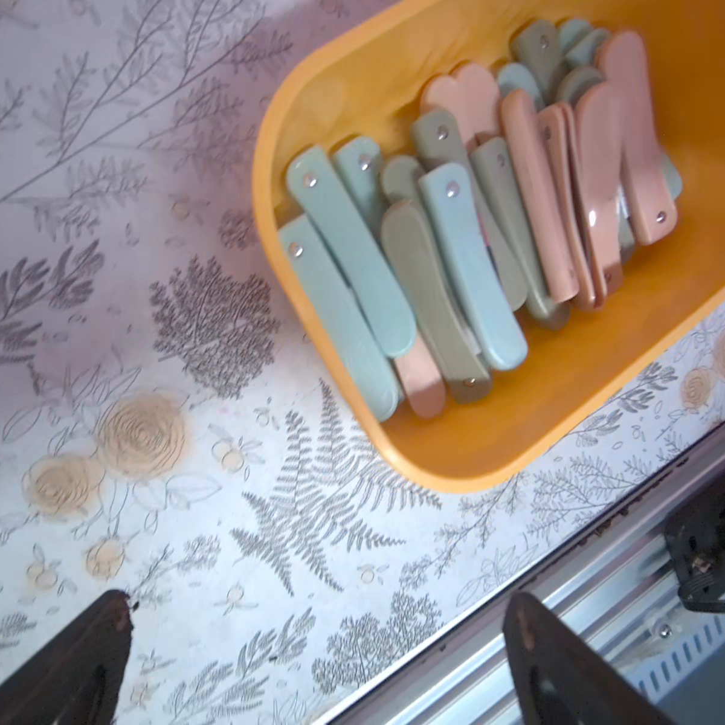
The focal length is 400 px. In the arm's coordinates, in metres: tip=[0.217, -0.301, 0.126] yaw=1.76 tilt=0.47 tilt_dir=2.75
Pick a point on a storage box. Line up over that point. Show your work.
Storage box: pixel (351, 89)
Where the gripper would land: (265, 462)
Error right in the image ≈ 0.031 m
Error up in the image ≈ 0.154 m
Image right, in the arm's axes = (cos(yaw), sin(yaw)) = (cos(1.76), sin(1.76)) = (-0.188, 0.982)
Image up, in the arm's axes = (-sin(yaw), cos(yaw)) = (-0.982, -0.188)
Move = error right × image right + error up × image up = 0.031 × (-0.188, 0.982) + 0.154 × (-0.982, -0.188) = (-0.157, 0.001) m
Goal = tip + move = (0.217, -0.301) + (-0.157, 0.001) = (0.060, -0.300) m
Distance to move = √((-0.157)² + 0.001²) = 0.157 m
Lined up before the move (within 0.02 m)? 0.157 ≥ 0.02, so no
